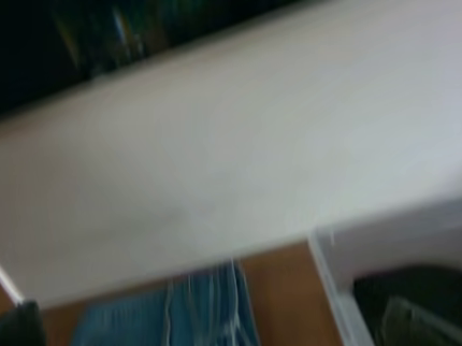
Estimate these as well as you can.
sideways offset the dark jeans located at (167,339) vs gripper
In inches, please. For the dark jeans located at (167,339): 2.7 in to the left.
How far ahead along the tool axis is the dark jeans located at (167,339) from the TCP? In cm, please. Something like 28.0 cm.
